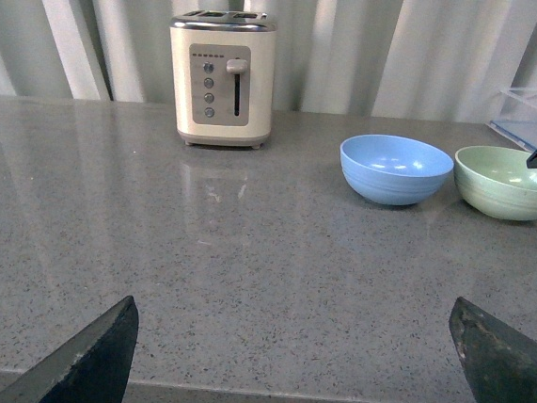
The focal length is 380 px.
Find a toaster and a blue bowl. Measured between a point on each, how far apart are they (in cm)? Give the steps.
Toaster: pixel (223, 49), depth ≈ 49.7 cm
Blue bowl: pixel (378, 160), depth ≈ 50.9 cm
Offset across the image ≈ 25.6 cm
Depth offset = 50.9 - 49.7 = 1.2 cm
Distance = √(offset across the image² + depth offset²) = √(25.6² + 1.2²) = 25.6 cm
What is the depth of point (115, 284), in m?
0.321
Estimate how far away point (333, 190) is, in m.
0.488
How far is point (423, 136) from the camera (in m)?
0.711
